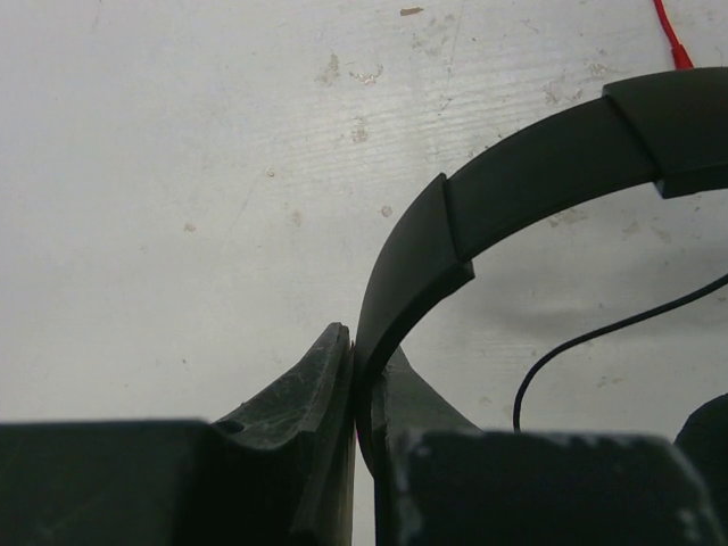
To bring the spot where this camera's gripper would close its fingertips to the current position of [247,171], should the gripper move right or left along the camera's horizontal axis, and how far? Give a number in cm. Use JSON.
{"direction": "left", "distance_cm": 7.4}

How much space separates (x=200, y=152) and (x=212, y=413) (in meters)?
0.186

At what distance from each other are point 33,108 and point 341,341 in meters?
0.346

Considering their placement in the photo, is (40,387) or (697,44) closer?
(697,44)

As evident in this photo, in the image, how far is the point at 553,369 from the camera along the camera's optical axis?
0.287 metres

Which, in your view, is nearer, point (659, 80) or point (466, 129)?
point (659, 80)

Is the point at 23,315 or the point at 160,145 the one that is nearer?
the point at 160,145

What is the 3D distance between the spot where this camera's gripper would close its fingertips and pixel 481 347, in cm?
16.6

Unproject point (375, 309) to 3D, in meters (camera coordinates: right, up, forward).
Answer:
(0.002, -0.007, 0.096)

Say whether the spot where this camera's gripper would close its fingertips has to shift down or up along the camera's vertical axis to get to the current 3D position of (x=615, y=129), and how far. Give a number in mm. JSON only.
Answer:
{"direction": "up", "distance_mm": 40}

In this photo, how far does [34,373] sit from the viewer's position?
406mm

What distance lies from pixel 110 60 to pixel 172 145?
68 mm

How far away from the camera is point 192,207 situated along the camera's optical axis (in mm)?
332

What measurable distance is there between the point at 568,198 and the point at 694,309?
0.802 ft

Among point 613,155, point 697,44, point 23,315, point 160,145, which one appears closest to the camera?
point 613,155

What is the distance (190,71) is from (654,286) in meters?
0.303

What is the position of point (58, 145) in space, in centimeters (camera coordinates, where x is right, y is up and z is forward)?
(-21.4, 9.0, 35.1)

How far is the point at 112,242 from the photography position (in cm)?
35.7

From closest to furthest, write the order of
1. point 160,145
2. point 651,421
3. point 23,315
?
point 651,421, point 160,145, point 23,315

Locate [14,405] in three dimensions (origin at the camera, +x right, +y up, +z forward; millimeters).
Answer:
(-296, -112, 421)

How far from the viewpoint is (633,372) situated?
275 millimetres

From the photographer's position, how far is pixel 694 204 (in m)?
0.249

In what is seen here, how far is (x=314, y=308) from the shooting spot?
323 millimetres

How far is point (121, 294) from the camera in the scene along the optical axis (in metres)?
0.364

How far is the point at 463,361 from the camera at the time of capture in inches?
11.88

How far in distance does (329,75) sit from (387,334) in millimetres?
236

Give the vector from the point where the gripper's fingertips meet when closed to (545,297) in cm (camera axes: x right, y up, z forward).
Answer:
(10.5, 0.5, 13.1)
